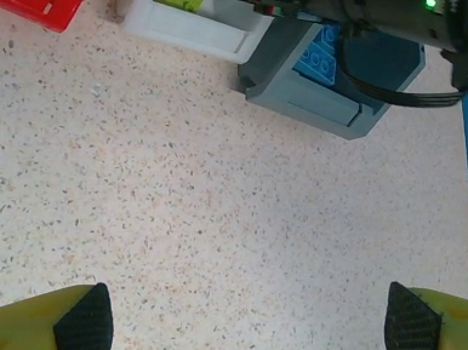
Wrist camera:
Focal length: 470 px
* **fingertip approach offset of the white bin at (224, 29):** 31.0 centimeters.
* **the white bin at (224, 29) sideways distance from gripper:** 2.1 centimeters left.
